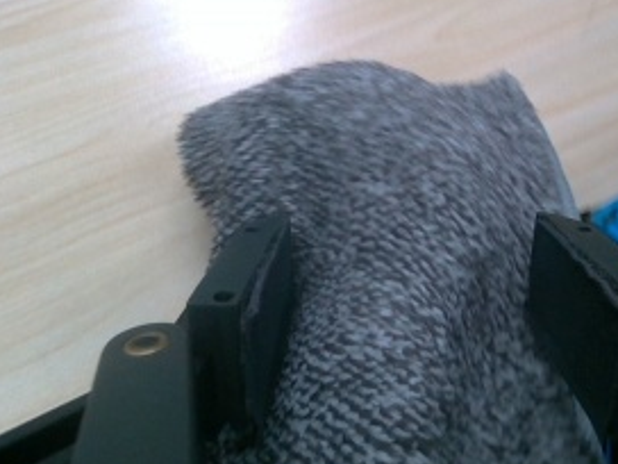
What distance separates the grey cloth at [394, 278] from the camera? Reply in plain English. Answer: The distance from the camera to the grey cloth at [394, 278] is 8.3 centimeters.
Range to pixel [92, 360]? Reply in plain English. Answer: Seen from the camera, pixel [92, 360] lies at a depth of 12.4 centimeters.
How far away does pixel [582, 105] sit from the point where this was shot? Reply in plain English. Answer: Measured from the camera, pixel [582, 105] is 17.2 centimeters away.
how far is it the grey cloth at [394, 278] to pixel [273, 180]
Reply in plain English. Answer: As the crow flies, the grey cloth at [394, 278] to pixel [273, 180] is 3.2 centimeters.
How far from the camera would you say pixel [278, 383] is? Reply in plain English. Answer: The distance from the camera to pixel [278, 383] is 8.1 centimeters.
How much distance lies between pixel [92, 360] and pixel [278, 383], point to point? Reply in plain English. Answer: The 3D distance between pixel [92, 360] and pixel [278, 383] comes to 6.4 centimeters.
